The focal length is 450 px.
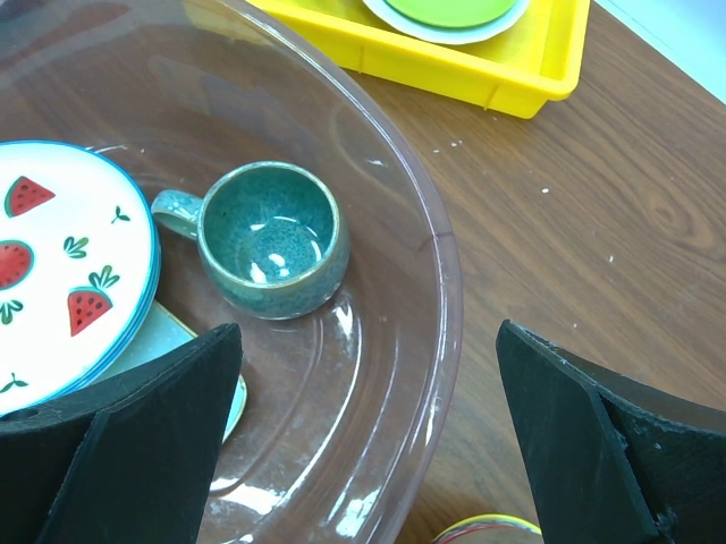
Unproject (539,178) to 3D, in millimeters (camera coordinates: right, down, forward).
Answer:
(157, -94, 418)

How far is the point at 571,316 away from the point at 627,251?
0.088m

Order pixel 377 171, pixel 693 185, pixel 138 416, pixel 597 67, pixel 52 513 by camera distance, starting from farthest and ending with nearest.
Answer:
pixel 597 67
pixel 693 185
pixel 377 171
pixel 138 416
pixel 52 513

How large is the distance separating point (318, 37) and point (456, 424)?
348 millimetres

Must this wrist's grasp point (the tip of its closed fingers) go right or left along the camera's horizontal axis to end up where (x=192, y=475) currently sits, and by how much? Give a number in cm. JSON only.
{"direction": "left", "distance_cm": 4.3}

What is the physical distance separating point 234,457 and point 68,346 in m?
0.138

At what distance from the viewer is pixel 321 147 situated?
294 mm

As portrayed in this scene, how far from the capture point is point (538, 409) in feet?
0.371

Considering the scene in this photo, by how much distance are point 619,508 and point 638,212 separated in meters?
0.412

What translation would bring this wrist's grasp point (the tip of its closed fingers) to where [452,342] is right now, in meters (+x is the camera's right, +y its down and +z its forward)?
(0.039, 0.012, 0.060)

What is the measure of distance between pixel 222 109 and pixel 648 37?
1.495ft

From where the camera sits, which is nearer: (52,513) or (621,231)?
(52,513)

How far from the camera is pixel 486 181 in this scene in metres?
0.412

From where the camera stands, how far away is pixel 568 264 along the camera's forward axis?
1.302ft

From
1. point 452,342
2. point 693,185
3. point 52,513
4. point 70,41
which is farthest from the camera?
point 693,185

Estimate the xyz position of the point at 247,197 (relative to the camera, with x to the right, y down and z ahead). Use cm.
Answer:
(-9.0, -5.9, 32.3)

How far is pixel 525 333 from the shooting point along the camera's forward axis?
129 millimetres

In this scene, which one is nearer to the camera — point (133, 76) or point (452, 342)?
point (452, 342)

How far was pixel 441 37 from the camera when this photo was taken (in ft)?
1.318

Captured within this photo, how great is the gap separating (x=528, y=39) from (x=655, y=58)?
0.463 ft

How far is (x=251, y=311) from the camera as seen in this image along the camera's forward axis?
0.311 meters

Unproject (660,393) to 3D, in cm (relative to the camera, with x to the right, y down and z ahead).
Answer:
(5.7, 2.3, 8.7)

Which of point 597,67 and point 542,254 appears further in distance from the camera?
point 597,67

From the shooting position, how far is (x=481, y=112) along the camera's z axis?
0.431m

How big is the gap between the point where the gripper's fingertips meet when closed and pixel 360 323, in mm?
218

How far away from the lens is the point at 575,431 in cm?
9.3

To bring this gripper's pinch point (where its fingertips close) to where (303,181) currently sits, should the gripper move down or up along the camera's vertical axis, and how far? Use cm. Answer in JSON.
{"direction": "up", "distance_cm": 8.6}
